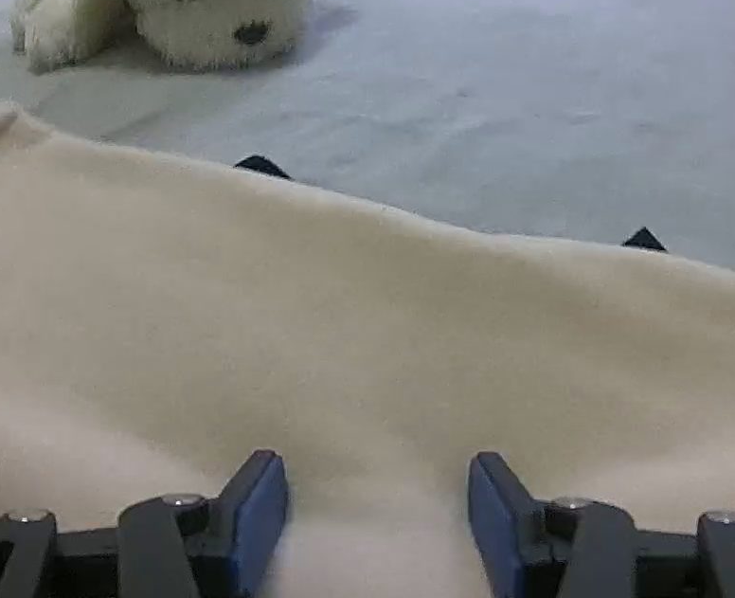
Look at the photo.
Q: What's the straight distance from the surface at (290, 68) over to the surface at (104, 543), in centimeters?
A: 37 centimeters.
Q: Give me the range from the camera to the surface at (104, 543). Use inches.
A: 4 inches.
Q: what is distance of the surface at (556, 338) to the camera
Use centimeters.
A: 18 centimeters.
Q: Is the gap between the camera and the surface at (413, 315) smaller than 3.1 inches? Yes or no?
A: No.
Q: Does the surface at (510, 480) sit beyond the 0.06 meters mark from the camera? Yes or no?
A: Yes.
